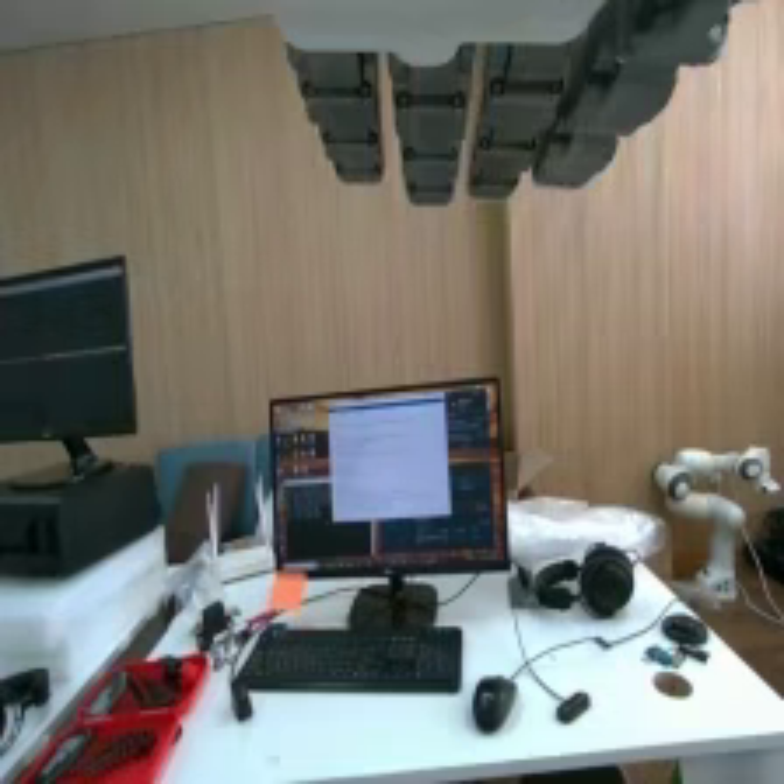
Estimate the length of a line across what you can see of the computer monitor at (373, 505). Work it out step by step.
Real size ~ 52.5 cm
Opposite edges: (273, 511), (501, 499)
Size in pixels = sqrt((501 - 273)**2 + (511 - 499)**2) = 228 px
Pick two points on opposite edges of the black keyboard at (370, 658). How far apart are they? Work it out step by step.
Real size ~ 43.3 cm
Opposite edges: (250, 656), (460, 661)
Size in pixels = sqrt((460 - 250)**2 + (661 - 656)**2) = 210 px
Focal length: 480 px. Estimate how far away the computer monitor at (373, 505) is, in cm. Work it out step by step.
Distance from the camera = focal length * real size / size in pixels = 480 * 52.5 / 228 = 110.5 cm
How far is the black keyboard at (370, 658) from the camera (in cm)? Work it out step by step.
Distance from the camera = focal length * real size / size in pixels = 480 * 43.3 / 210 = 99.0 cm
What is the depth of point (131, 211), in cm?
273.3
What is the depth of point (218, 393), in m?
2.757
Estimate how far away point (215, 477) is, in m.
2.485
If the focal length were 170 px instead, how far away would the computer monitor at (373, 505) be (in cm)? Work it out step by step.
Distance from the camera = focal length * real size / size in pixels = 170 * 52.5 / 228 = 39.1 cm
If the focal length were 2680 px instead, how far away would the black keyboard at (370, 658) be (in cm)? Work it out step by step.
Distance from the camera = focal length * real size / size in pixels = 2680 * 43.3 / 210 = 552.6 cm
